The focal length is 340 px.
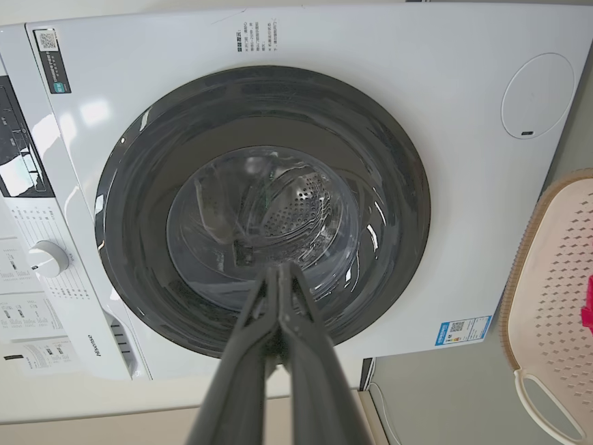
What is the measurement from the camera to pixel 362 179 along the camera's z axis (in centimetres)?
52.8

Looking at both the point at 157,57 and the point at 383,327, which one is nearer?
the point at 157,57

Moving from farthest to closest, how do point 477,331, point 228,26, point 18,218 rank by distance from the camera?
1. point 477,331
2. point 18,218
3. point 228,26

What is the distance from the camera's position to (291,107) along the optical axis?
455 millimetres

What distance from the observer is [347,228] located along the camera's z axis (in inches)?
23.19

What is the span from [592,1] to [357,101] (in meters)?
0.394

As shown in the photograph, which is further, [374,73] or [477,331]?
[477,331]

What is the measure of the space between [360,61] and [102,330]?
665mm

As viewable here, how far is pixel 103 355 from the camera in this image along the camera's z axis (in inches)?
26.51

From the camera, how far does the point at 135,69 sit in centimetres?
42.1

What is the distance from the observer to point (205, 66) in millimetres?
427

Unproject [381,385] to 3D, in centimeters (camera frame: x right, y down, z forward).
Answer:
(40.4, 77.0, 155.5)

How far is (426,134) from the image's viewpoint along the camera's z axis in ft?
1.707

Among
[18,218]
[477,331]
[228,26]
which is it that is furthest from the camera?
[477,331]

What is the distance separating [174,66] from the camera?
423 mm

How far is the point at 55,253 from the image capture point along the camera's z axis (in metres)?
0.560

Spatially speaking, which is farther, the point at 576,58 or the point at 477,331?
the point at 477,331

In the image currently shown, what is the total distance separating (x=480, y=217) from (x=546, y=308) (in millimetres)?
177

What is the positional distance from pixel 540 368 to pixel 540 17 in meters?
0.485

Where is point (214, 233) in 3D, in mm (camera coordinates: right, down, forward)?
(-145, 19, 586)

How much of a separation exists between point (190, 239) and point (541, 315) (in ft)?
1.855

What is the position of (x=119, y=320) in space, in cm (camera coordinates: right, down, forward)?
(-34.5, 19.1, 62.3)

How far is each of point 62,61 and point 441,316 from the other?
0.781 metres
